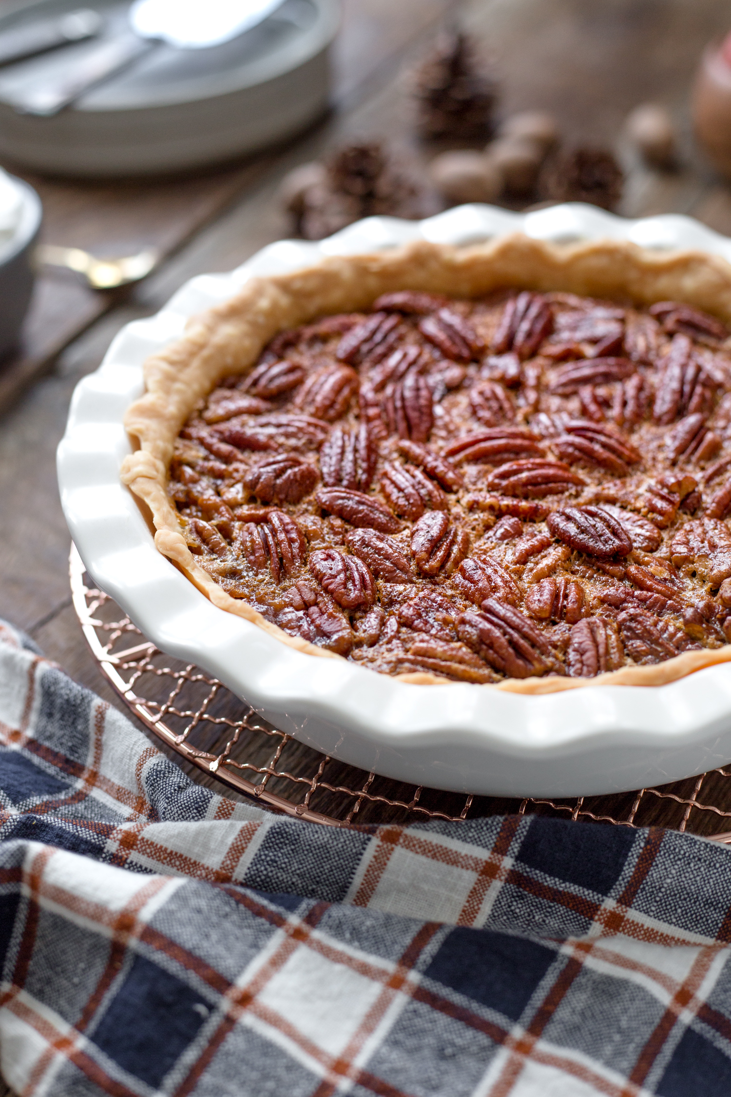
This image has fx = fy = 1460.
how long is the pine cone @ <361, 192> actually, not in the image
A: 7.9 centimetres
B: 5.3 centimetres

B: 5.3 centimetres

Camera distance of the pine cone @ <361, 192>?
A: 33.0 centimetres
B: 67.1 centimetres

B: 67.1 centimetres

What is the depth value of the gold spoon?
A: 64.6 centimetres
B: 97.8 centimetres

A: 64.6 centimetres

If you stretched a string from the scattered nut @ <466, 177> straight to the pine cone @ <361, 192>, how long would it be?
A: 3.4 centimetres
B: 4.9 centimetres

B: 4.9 centimetres

